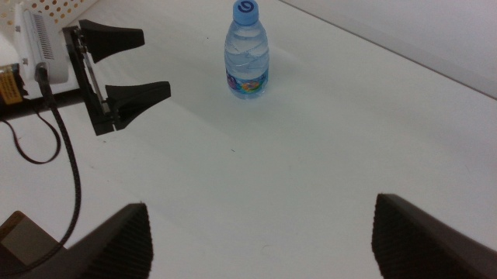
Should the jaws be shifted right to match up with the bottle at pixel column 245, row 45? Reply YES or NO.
NO
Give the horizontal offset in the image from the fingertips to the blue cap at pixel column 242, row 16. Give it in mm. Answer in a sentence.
With respect to the gripper tips, the lateral displacement of the blue cap at pixel column 242, row 16 is 14 millimeters left.
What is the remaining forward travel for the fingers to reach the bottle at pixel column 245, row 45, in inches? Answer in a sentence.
The bottle at pixel column 245, row 45 lies ahead of the gripper tips, along the gripper axis, by 15.3 inches.
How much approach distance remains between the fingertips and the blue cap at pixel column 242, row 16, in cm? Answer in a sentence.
The gripper's remaining advance to be level with the blue cap at pixel column 242, row 16 is 36.7 centimeters.
